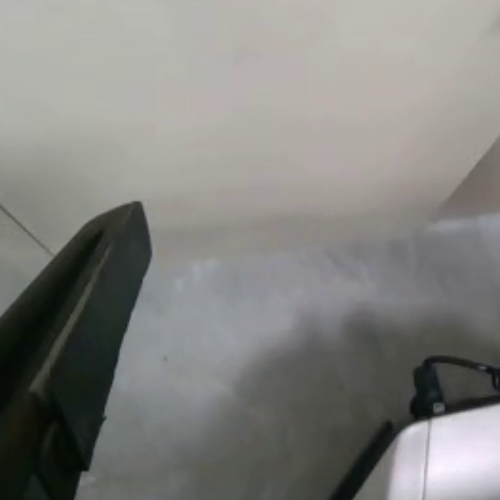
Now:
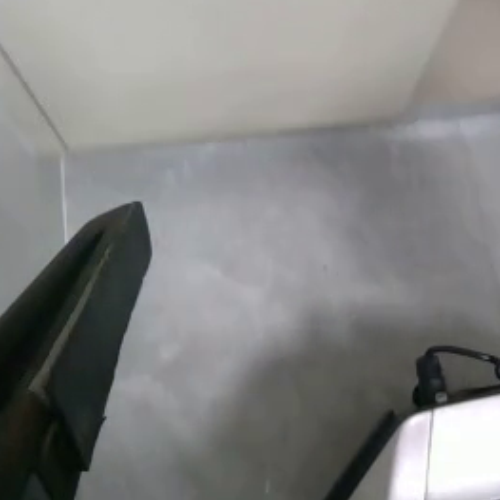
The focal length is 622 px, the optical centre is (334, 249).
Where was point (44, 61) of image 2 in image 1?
[48, 227]
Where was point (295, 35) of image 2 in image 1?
[316, 186]
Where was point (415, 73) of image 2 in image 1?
[438, 201]
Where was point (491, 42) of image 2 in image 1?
out of view
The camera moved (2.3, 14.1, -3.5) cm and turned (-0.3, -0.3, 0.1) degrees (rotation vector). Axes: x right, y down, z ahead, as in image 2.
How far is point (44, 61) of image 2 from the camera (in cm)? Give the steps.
In image 1: (48, 227)
Lens distortion: small
With the camera's turn undone = (48, 227) rotated by (0.3, 0.3, -0.1) degrees = (52, 224)
Disparity in y = 224 − 61 = 163 px
Pixels from centre = 224 − 249 = -25 px
Depth = (focal length × move down − pixels from centre × move ahead) ÷ disparity = (622 × 14.1 − (-25) × (-3.5)) ÷ 163 = (8770.2 − 87.5) ÷ 163 = 8682.7 ÷ 163 = 53.3 cm
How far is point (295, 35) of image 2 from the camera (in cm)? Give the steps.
In image 1: (316, 186)
Lens distortion: small
With the camera's turn undone = (316, 186) rotated by (0.3, 0.3, -0.1) degrees = (319, 183)
Disparity in y = 183 − 35 = 148 px
Pixels from centre = 183 − 249 = -66 px
Depth = (focal length × move down − pixels from centre × move ahead) ÷ disparity = (622 × 14.1 − (-66) × (-3.5)) ÷ 148 = (8770.2 − 231) ÷ 148 = 8539.2 ÷ 148 = 57.7 cm
